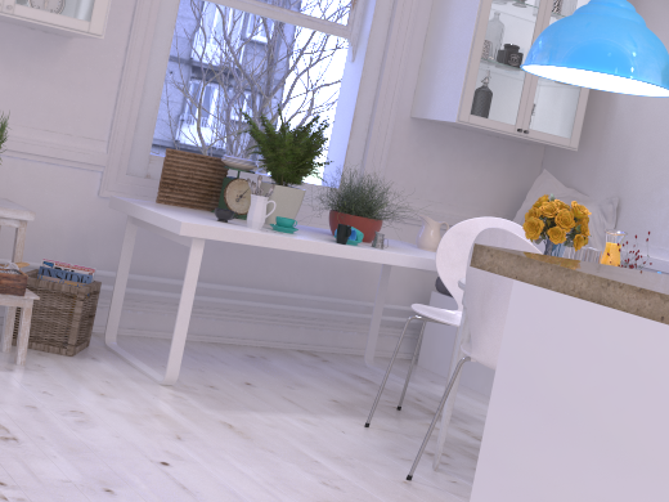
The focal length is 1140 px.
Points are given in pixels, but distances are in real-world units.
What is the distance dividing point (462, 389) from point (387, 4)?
1934 millimetres

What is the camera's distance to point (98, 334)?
5.04 metres

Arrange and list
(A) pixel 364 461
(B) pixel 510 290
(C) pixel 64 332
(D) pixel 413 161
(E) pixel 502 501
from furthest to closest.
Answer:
(D) pixel 413 161 → (C) pixel 64 332 → (A) pixel 364 461 → (B) pixel 510 290 → (E) pixel 502 501

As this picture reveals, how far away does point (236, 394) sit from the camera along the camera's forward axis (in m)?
4.39

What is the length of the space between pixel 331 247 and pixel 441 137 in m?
1.66

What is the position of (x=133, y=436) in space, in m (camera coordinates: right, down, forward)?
(-0.61, 0.56, 3.54)

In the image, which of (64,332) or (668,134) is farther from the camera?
(668,134)

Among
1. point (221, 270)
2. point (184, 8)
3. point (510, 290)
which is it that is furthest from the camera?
point (184, 8)

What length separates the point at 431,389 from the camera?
526 centimetres

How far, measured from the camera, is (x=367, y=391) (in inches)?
194

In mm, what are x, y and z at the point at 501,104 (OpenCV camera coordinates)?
(827, -724, 5600)

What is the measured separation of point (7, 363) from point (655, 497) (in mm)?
2938

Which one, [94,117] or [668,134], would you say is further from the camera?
[668,134]

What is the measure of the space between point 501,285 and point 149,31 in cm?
237

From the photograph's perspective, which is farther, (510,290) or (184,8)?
(184,8)

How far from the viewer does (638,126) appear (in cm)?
574

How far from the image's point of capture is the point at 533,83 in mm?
5679

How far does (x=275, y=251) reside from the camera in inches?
218

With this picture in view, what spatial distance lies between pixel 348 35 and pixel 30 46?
1.64 meters

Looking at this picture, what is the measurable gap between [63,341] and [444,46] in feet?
7.77

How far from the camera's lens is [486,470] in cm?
208

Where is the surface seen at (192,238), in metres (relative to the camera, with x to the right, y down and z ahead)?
(-0.52, -0.05, 4.23)

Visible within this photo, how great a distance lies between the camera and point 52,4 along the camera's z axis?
4.38 metres
